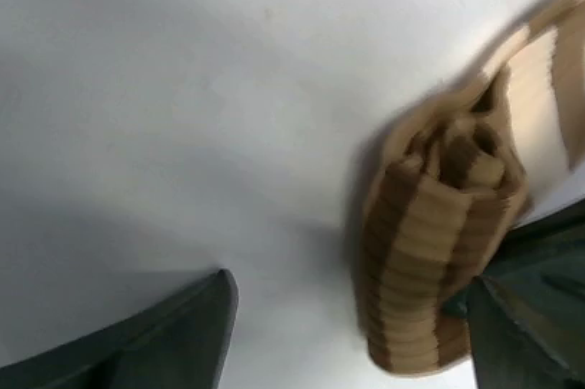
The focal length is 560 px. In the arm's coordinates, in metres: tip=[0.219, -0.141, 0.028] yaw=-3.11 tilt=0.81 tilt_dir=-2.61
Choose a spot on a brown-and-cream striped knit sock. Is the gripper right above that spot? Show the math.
Brown-and-cream striped knit sock: pixel (480, 151)
Going straight down, the gripper lands at: (290, 248)
Error right in the image ~ 0.050 m
Error up in the image ~ 0.025 m
Image right, in the arm's axes = (cos(yaw), sin(yaw)) = (cos(-3.11), sin(-3.11)) = (-1.000, -0.032)
Image up, in the arm's axes = (-sin(yaw), cos(yaw)) = (0.032, -1.000)
Move = error right * image right + error up * image up = 0.050 * (-1.000, -0.032) + 0.025 * (0.032, -1.000) = (-0.049, -0.027) m
Goal = tip + move = (0.219, -0.141) + (-0.049, -0.027) = (0.170, -0.168) m
Length of the move = sqrt((-0.049)**2 + (-0.027)**2) = 0.056 m
Lined up (within 0.02 m)? 0.056 >= 0.02, so no
